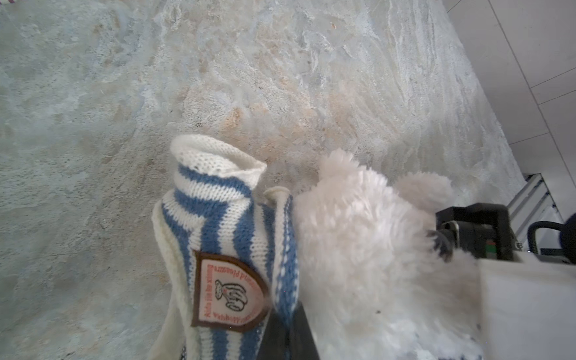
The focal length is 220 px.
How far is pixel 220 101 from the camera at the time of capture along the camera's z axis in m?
0.253

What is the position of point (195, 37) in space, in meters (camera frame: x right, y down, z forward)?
(-0.107, -0.154, 0.258)

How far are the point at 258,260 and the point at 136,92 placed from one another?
0.221m

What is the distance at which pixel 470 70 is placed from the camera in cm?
48.9

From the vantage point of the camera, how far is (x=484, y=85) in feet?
1.762

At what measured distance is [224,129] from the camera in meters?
0.248

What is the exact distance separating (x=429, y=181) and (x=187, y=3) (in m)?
0.319

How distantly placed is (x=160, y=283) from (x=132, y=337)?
4.3 cm

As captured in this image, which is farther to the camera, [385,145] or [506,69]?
[506,69]

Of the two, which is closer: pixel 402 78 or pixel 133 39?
pixel 133 39

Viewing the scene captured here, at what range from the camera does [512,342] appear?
0.204 feet

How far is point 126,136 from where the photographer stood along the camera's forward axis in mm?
210

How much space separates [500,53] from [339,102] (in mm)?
463

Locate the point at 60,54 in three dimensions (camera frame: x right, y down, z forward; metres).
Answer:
(-0.209, -0.109, 0.204)

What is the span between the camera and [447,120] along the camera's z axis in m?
0.419

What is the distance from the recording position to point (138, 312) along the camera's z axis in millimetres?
185

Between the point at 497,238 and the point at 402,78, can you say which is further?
the point at 402,78

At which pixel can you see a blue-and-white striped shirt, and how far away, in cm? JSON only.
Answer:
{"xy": [221, 222], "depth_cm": 9.8}
